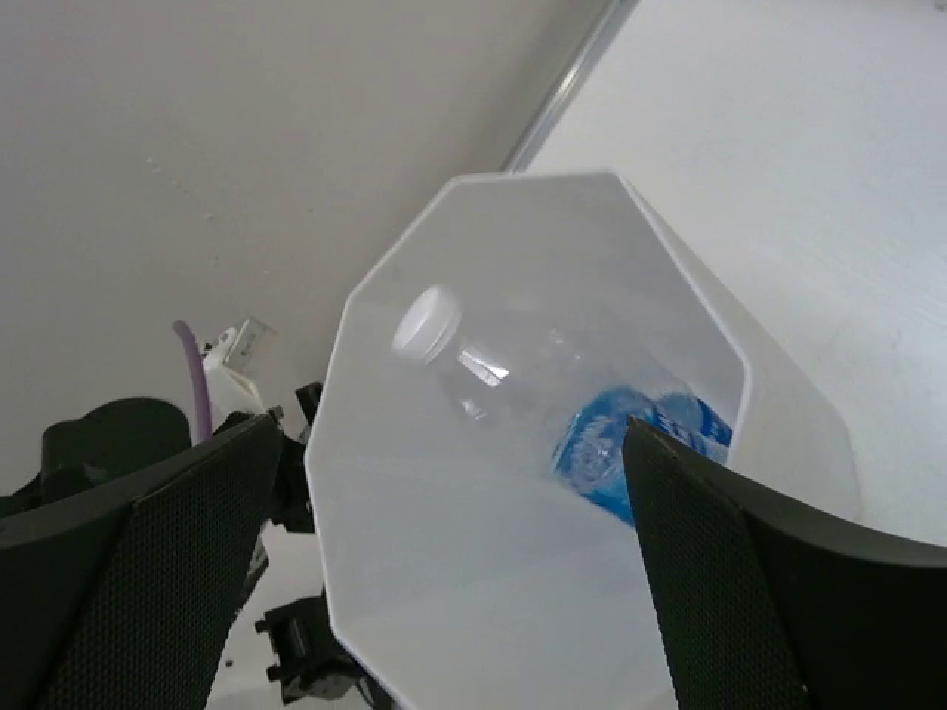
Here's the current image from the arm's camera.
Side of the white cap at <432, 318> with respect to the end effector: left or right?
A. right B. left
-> B
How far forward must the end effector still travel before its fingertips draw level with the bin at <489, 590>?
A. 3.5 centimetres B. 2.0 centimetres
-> B
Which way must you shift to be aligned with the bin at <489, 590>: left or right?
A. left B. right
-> B
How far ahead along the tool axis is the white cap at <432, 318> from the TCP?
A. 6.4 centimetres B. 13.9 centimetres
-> B
